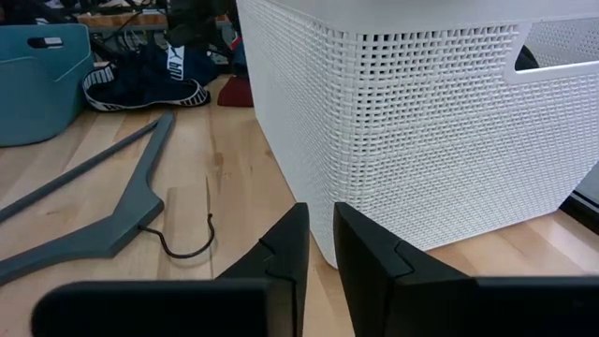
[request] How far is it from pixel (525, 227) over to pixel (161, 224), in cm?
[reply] 36.6
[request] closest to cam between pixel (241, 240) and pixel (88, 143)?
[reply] pixel (241, 240)
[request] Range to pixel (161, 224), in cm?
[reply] 30.3
